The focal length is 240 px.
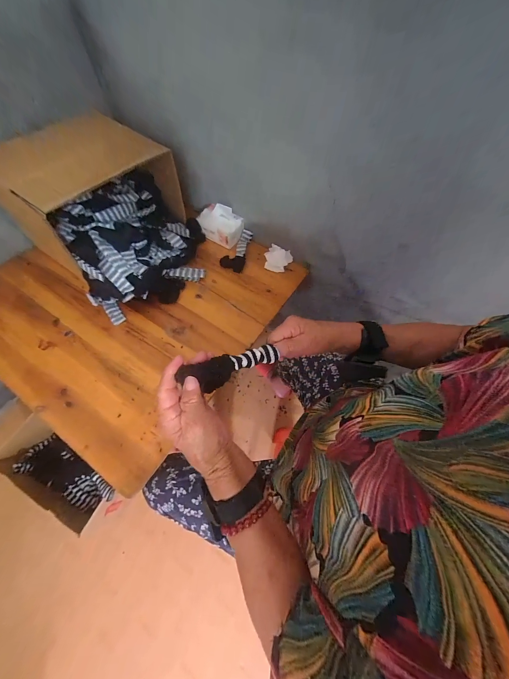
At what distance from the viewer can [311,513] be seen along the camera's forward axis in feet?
0.85

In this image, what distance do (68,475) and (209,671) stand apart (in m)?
0.69

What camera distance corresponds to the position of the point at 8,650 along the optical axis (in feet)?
2.29

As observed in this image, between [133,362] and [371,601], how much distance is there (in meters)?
0.59

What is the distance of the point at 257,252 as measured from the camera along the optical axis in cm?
79.4

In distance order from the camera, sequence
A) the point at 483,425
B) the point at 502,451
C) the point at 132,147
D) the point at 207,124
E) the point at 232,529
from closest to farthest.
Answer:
the point at 502,451 → the point at 483,425 → the point at 232,529 → the point at 132,147 → the point at 207,124

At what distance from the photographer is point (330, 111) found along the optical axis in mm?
334

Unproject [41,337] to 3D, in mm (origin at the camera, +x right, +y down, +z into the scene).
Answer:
(-531, -5, 605)

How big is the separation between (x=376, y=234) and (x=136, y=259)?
2.014 ft

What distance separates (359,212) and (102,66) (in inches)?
32.81

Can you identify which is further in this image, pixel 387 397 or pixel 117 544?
pixel 117 544

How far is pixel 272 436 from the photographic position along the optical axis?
979 millimetres

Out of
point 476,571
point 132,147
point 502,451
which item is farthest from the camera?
point 132,147

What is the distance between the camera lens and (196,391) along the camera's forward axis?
0.28m

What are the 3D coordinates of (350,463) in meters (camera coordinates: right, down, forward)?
(0.099, 0.128, 0.250)

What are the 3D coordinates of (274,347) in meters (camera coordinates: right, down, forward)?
(0.029, 0.012, 0.359)

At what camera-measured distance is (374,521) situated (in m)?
0.19

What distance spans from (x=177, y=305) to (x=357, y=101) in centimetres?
55.2

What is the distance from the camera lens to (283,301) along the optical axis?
2.338 feet

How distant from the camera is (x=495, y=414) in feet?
0.58

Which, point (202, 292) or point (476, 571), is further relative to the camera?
point (202, 292)

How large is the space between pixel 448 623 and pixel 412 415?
149mm

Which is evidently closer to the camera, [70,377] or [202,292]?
[70,377]
